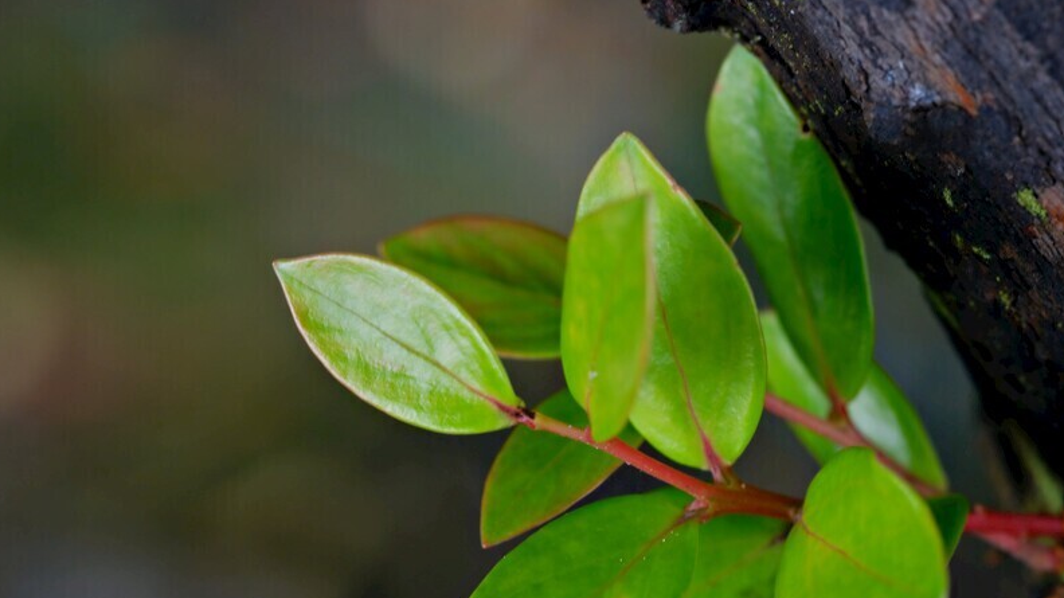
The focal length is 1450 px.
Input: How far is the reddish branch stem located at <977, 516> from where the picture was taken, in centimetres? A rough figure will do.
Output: Estimated at 22 centimetres.
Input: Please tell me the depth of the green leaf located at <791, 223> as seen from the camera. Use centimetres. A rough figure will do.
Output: Depth: 20 centimetres.
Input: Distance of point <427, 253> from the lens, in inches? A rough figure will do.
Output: It's 8 inches away.
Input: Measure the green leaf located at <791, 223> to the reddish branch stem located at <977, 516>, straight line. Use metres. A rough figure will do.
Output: 0.05 metres or so.
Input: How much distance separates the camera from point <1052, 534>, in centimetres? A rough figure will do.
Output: I'd estimate 23 centimetres.
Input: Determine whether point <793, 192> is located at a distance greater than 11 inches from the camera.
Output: no
